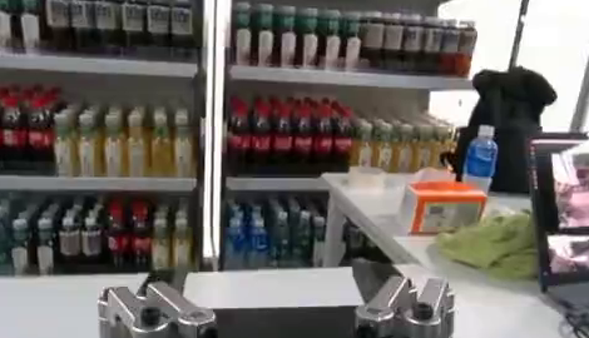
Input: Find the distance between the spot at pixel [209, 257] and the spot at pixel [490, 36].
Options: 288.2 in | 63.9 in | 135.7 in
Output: 63.9 in
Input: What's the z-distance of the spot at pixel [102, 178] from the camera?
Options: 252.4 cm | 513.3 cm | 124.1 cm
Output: 124.1 cm
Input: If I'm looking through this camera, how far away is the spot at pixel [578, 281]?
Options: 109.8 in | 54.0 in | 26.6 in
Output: 26.6 in
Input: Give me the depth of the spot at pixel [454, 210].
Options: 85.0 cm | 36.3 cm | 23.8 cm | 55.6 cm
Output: 85.0 cm
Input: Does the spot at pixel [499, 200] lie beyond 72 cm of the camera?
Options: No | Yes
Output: Yes
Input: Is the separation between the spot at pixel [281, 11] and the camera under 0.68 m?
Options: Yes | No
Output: No
